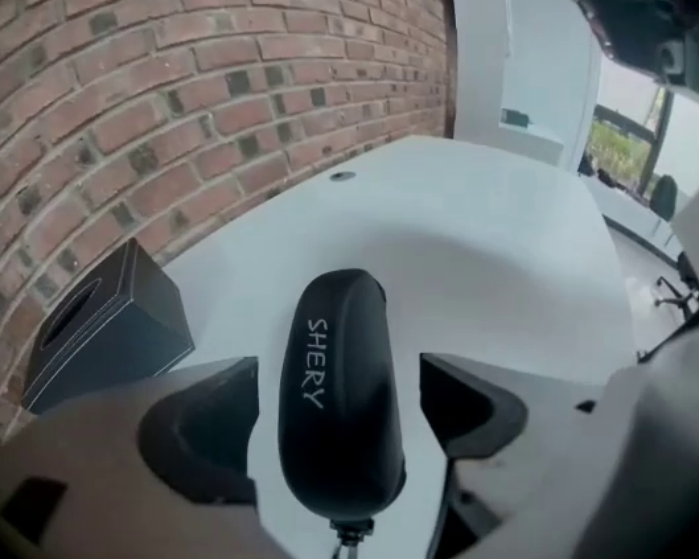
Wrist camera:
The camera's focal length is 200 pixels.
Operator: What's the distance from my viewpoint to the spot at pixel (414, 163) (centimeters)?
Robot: Maybe 42.4 centimeters.
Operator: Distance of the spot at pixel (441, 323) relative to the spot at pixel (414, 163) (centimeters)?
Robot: Looks like 41.6 centimeters.
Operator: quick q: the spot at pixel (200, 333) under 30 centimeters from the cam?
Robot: Yes.
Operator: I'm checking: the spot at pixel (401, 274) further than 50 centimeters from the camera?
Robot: No.
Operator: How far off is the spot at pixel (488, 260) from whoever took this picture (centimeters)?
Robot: Depth: 20.4 centimeters.
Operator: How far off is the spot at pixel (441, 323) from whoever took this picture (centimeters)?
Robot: Roughly 16.9 centimeters.
